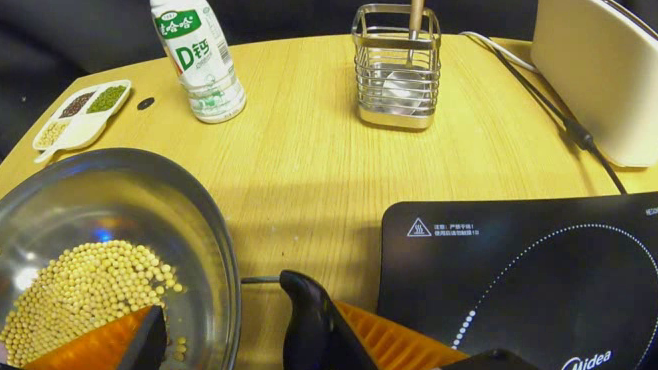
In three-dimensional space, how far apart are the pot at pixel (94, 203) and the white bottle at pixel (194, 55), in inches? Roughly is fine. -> About 7 inches apart.
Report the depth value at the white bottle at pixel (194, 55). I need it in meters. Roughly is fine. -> About 0.27 meters.
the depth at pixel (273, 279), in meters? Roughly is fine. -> 0.22 meters.
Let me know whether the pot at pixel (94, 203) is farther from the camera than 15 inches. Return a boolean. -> False
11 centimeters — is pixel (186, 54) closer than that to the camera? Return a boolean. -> False
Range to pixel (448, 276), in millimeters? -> Close to 163 millimeters.
